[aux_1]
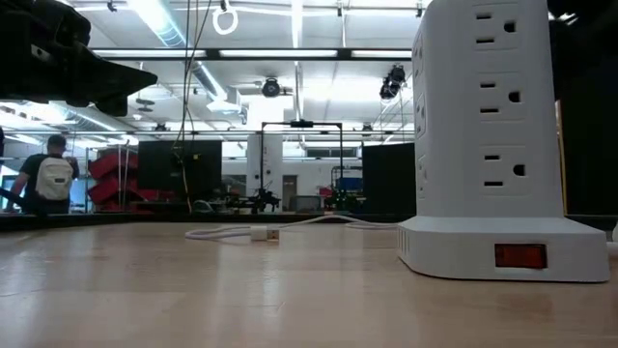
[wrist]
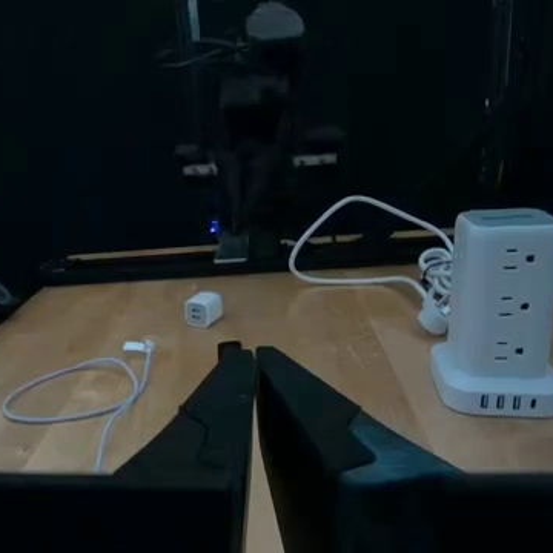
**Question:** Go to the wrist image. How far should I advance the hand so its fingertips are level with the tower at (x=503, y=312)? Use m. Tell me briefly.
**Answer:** Approx. 0.248 metres.

